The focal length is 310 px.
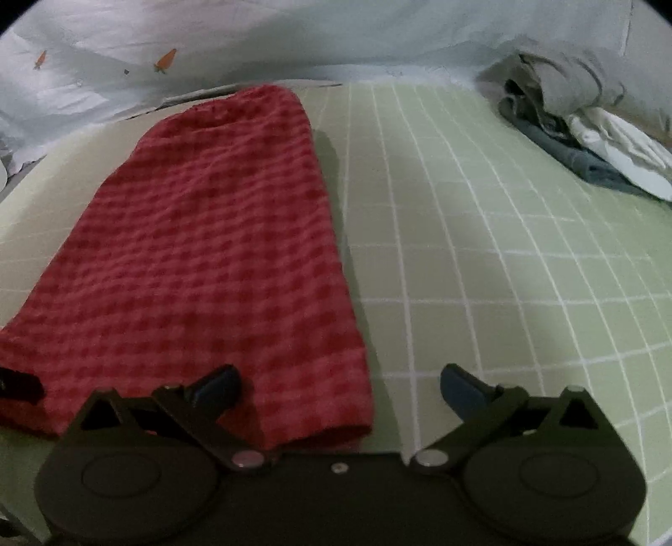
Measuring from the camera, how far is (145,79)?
0.443 metres

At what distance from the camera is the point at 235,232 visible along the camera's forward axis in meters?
0.212

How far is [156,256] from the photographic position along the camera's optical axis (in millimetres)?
197

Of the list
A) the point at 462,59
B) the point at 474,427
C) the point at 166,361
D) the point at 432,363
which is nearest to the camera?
the point at 474,427

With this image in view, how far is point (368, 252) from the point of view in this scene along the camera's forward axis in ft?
0.688

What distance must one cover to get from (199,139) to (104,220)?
0.128 metres

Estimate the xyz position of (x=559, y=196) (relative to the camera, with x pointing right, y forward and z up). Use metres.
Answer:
(0.235, 0.270, 0.102)

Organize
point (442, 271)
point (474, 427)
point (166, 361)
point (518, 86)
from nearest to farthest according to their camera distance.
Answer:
1. point (474, 427)
2. point (166, 361)
3. point (442, 271)
4. point (518, 86)

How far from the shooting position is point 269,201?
226mm

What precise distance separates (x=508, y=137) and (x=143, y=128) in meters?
0.610

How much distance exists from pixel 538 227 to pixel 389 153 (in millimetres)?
166

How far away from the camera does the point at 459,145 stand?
1.064 ft

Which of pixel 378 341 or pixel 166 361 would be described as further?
pixel 378 341

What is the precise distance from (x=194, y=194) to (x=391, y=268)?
0.172 m

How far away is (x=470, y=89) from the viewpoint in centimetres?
50.1

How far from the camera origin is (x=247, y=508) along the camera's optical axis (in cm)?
4.1

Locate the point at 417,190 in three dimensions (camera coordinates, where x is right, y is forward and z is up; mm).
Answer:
(65, 258, 88)

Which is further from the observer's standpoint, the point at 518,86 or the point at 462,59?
the point at 462,59

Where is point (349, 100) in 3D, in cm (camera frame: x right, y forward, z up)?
(0.9, 42.2, 29.6)

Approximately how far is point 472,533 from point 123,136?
668mm

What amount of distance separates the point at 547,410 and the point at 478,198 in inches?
8.95

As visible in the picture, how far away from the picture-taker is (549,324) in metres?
0.172

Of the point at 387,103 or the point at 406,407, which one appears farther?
the point at 387,103
